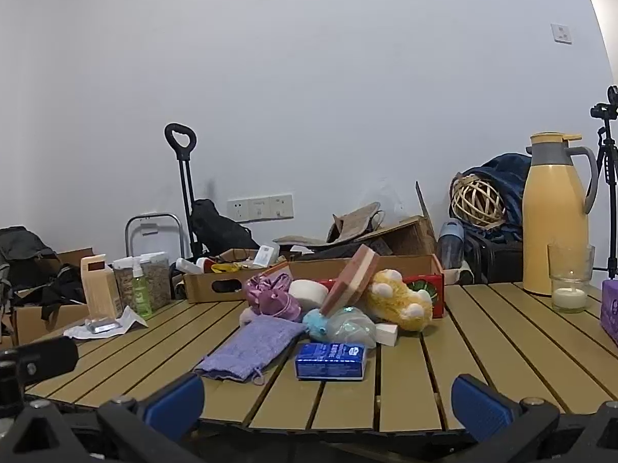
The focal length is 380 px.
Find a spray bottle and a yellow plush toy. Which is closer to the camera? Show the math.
Spray bottle: at (141, 289), depth ≈ 75.1 cm
Yellow plush toy: at (397, 305), depth ≈ 49.9 cm
Compare the depths: 49.9 < 75.1
Closer: yellow plush toy
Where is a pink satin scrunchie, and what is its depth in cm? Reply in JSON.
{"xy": [256, 286], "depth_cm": 57.4}
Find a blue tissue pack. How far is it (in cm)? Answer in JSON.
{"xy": [331, 361], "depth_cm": 40.4}
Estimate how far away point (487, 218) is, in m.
1.12
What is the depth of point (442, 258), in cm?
92.1
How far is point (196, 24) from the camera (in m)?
1.26
